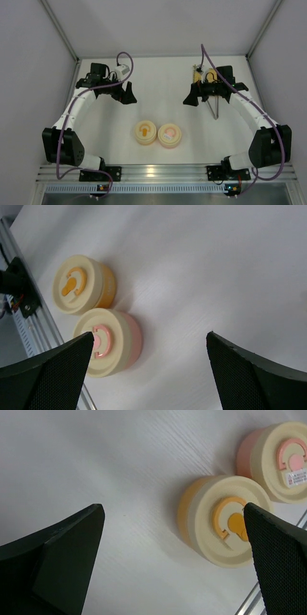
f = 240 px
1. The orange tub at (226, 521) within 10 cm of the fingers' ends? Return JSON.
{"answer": false}
